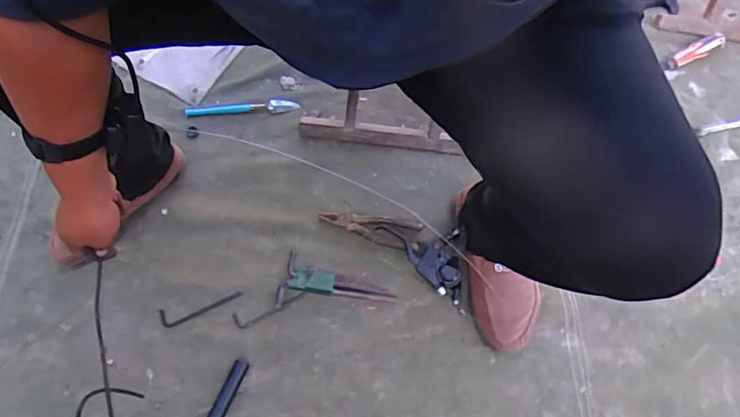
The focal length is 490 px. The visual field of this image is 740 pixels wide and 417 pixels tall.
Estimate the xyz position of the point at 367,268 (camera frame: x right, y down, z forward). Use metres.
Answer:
(-0.005, 0.094, 0.779)

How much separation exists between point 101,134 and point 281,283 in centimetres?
36.9

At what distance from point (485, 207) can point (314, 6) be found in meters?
0.438

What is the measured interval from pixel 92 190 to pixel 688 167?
53.5cm

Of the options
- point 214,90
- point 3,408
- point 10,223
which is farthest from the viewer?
point 214,90

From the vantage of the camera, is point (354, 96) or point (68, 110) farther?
point (354, 96)

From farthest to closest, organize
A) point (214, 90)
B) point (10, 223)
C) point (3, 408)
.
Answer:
point (214, 90), point (10, 223), point (3, 408)

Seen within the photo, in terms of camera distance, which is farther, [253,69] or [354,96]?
[253,69]

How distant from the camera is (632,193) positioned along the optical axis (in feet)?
1.298

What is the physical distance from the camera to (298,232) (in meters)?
0.785

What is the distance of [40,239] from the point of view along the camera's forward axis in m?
0.733

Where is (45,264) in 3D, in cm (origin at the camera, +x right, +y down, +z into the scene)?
(-50.3, 8.7, 71.8)

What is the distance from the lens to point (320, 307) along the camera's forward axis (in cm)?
74.4

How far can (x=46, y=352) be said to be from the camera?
683 millimetres

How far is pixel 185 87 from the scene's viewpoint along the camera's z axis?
87.4 cm

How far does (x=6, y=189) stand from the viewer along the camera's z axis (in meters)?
0.753

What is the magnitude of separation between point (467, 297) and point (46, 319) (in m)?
0.626

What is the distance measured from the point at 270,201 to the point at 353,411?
1.146 ft

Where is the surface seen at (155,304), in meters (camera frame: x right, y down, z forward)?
(-0.328, 0.147, 0.722)

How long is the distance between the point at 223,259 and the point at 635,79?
59.3 cm

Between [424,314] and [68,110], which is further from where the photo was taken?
[424,314]

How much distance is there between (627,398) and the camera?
0.731 metres

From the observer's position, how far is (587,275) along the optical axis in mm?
408
